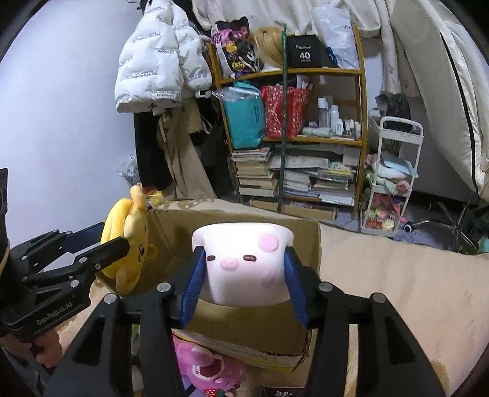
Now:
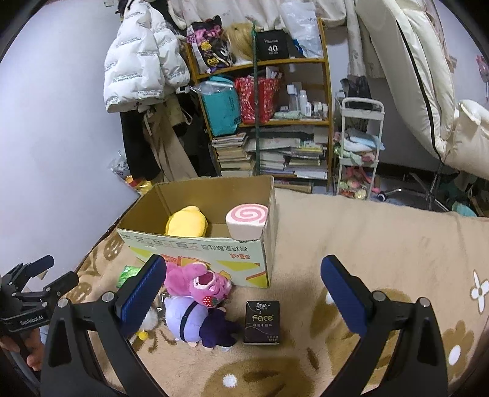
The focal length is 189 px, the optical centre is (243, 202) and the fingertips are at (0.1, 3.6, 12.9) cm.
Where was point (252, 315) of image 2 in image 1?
out of view
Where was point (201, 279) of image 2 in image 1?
[204, 370]
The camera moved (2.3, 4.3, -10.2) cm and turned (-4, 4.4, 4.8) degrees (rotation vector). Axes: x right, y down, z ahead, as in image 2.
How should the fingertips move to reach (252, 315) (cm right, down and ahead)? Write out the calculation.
Same point in image 1: out of view, so can't triangulate
Estimated depth: about 22.3 cm
Right of the camera: about 1.2 cm
Down from the camera: about 15.3 cm
From the fingertips = (right, down, depth) - fingertips = (1.2, 15.3, 22.3) - (0.1, 3.6, 12.9) = (1.1, 11.7, 9.4) cm
Would the fingertips close on that exact spot? no
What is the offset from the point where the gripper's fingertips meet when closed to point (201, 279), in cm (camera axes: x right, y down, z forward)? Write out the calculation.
Same point in image 1: (204, 370)
Lens distortion: too large to triangulate
Estimated depth: about 23.1 cm
Right of the camera: about -5.6 cm
Down from the camera: about 10.1 cm
From the fingertips = (right, down, depth) - fingertips = (-5.6, 10.1, 23.1) - (0.1, 3.6, 12.9) = (-5.7, 6.5, 10.2) cm
Would the fingertips close on that exact spot? no
